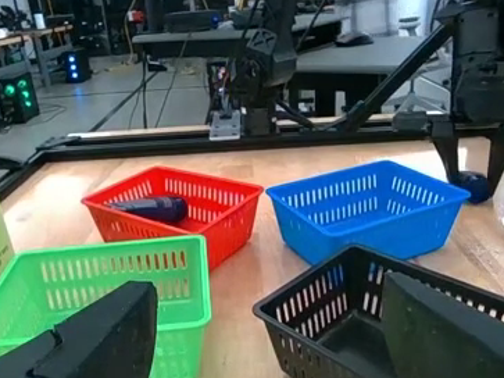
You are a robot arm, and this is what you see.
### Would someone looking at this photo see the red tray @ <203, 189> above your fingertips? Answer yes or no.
Yes.

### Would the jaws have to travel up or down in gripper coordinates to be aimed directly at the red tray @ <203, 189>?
In the end effector's frame, pointing straight at the red tray @ <203, 189> requires the gripper to move down.

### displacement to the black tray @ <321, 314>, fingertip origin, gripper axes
Go 6.2 cm right, 13.3 cm down and 19.3 cm forward.

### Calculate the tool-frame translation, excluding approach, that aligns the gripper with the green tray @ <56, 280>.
The alignment correction needed for the green tray @ <56, 280> in the gripper's frame is 15.2 cm left and 12.8 cm down.

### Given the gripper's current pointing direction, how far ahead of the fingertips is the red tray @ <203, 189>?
Estimated 39.7 cm.

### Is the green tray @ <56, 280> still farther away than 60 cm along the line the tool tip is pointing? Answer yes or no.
No.

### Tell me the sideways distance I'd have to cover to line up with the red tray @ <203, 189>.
Looks like 3.6 cm left.

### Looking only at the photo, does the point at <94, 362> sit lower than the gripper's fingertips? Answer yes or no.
Yes.

